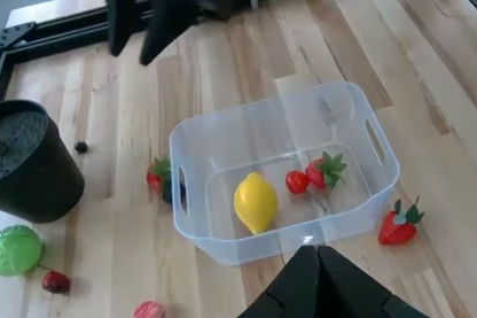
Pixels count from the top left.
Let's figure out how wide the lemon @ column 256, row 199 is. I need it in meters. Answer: 0.047
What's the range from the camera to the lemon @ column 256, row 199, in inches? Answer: 13.9
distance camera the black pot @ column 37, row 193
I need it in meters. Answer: 0.385
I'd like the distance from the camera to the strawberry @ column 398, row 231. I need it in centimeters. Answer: 34.5
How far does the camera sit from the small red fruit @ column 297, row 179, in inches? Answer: 15.3
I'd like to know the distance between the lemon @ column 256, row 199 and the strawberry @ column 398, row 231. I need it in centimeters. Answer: 13.6
